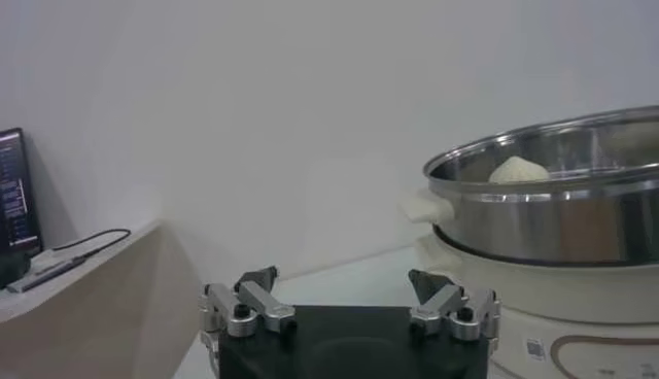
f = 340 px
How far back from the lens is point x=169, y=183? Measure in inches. 28 inches
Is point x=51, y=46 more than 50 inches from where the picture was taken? No
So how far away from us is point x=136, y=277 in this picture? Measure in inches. 30 inches
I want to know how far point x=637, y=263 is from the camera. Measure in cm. 25 centimetres
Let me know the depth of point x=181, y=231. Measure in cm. 73 centimetres
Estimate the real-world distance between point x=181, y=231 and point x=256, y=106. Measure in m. 0.31 metres
